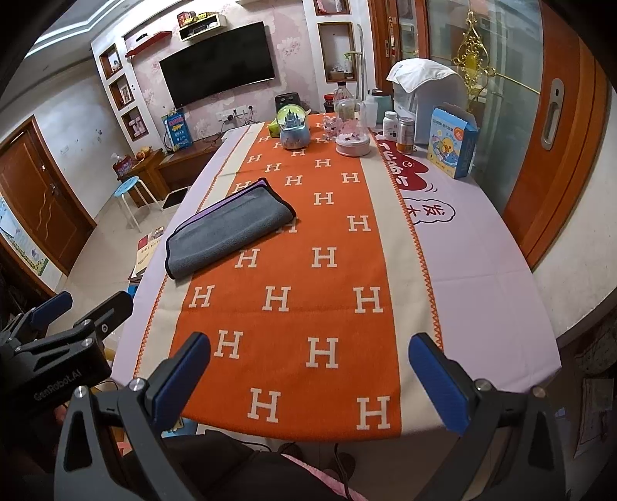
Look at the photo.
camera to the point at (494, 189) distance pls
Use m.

The camera is 0.566 m from the point at (494, 189).

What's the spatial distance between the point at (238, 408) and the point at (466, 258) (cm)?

About 46.9 cm.

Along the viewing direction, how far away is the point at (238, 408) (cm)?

Estimated at 28.2 cm.

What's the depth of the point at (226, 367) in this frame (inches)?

Looks like 12.7 in.

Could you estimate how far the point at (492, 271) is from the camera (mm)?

I'd say 353 mm.

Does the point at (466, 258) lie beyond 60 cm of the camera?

no

